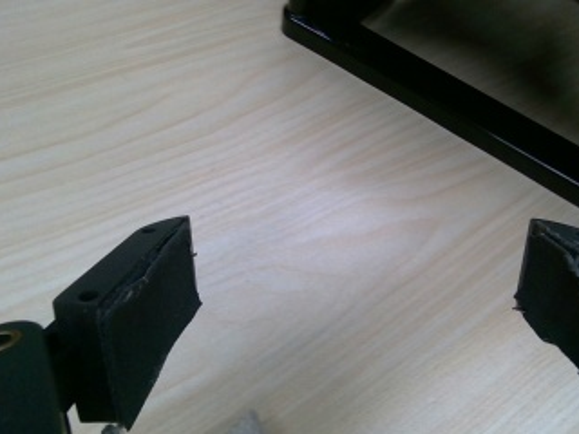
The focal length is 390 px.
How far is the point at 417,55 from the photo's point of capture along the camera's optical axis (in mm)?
254

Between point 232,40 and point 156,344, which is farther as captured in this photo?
point 232,40

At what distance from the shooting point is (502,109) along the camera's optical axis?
0.221m

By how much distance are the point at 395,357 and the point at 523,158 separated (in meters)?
0.133

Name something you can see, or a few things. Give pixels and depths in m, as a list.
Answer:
- tray (482, 127): 0.214 m

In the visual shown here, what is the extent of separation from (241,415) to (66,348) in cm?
10.5

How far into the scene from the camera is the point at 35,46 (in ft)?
0.795

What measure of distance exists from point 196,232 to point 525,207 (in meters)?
0.172

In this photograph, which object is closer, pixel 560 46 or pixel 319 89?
pixel 319 89

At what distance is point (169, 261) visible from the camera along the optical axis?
8.4cm

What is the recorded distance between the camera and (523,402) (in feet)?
0.513

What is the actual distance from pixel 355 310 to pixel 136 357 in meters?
0.117

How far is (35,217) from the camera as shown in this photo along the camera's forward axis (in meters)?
0.190

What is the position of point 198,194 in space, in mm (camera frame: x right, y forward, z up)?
(-45, 199, 11)

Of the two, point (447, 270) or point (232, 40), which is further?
point (232, 40)

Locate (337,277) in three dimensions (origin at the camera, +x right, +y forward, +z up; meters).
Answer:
(0.022, 0.180, -0.028)

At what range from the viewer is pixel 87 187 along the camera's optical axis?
7.82 inches

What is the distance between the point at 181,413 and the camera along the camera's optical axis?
0.502 ft
